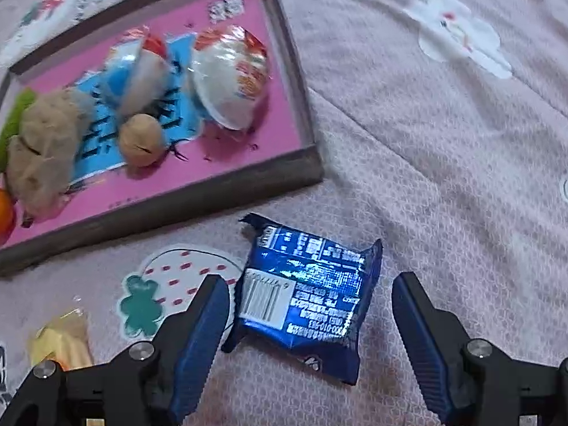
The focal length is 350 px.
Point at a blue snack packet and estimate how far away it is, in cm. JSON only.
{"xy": [305, 289], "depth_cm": 14.2}
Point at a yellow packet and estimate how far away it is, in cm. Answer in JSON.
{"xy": [60, 341], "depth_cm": 13.9}
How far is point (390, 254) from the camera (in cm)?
16.5
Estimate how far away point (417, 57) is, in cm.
22.0
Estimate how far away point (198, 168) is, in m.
0.203
